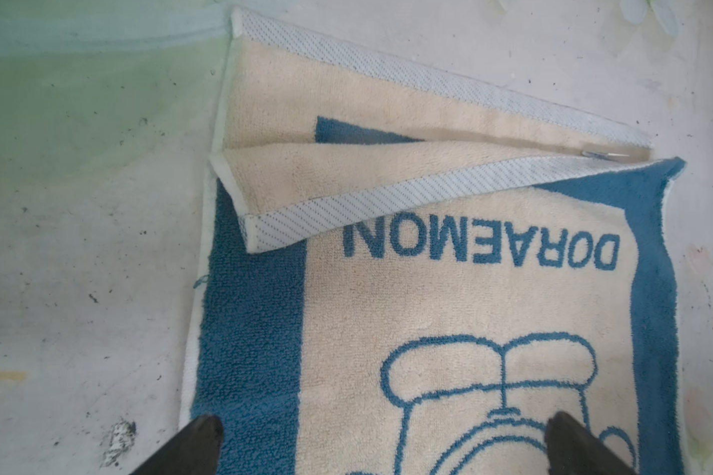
Prompt: Forward gap along the tool axis between gripper tips and the lettering at x=377, y=238 in inches?
Response: 4.6 in

